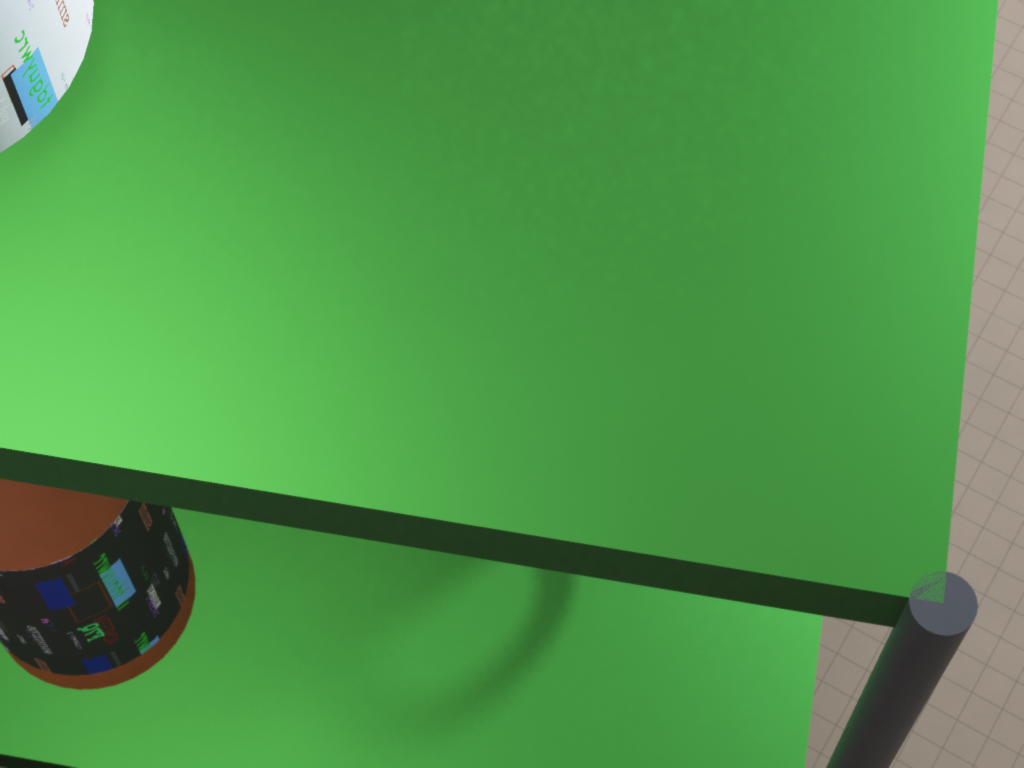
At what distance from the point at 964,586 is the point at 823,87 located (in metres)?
0.12

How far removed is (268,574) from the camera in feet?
2.23

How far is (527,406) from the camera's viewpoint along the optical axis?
1.368 ft

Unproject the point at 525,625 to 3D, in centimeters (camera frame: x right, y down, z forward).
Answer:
(0.4, 8.0, 67.1)

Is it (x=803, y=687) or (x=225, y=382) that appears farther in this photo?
(x=803, y=687)

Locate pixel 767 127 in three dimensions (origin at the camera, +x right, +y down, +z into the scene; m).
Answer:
(0.057, -0.057, 0.447)

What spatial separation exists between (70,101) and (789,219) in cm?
16.2

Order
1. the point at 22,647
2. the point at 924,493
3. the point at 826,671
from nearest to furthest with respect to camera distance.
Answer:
1. the point at 924,493
2. the point at 22,647
3. the point at 826,671

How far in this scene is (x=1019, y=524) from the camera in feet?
2.31

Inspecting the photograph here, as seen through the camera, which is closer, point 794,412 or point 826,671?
point 794,412

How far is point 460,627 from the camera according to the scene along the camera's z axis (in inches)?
26.43

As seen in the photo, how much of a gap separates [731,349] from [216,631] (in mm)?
301

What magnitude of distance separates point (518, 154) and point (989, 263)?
35.5cm

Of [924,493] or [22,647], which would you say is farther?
[22,647]

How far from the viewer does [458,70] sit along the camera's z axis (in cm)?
45.5

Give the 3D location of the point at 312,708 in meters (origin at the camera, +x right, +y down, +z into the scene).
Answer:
(-0.065, 0.106, 0.659)

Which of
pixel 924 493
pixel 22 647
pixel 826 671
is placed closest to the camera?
pixel 924 493

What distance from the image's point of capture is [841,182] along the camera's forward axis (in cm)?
44.1

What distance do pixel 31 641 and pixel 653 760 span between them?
200 mm

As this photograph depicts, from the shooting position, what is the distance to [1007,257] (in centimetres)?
75.3

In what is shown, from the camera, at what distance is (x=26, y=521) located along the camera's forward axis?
547 mm

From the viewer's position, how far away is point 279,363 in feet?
1.38

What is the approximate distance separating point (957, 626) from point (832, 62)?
135mm
